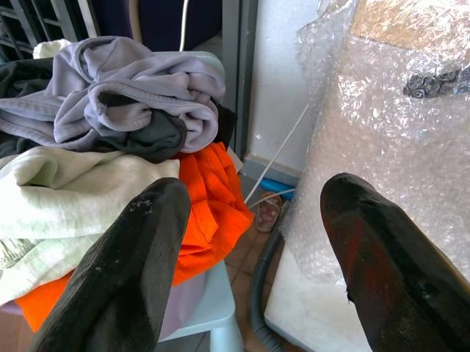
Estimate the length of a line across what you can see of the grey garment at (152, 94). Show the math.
True size ≈ 21.3 cm
Edges: (36, 93), (222, 95)
Size in the image = √((222 - 36)² + (95 - 93)²) = 186 px
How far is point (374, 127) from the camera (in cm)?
26.6
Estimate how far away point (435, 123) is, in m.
0.239
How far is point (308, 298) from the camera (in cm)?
58.2
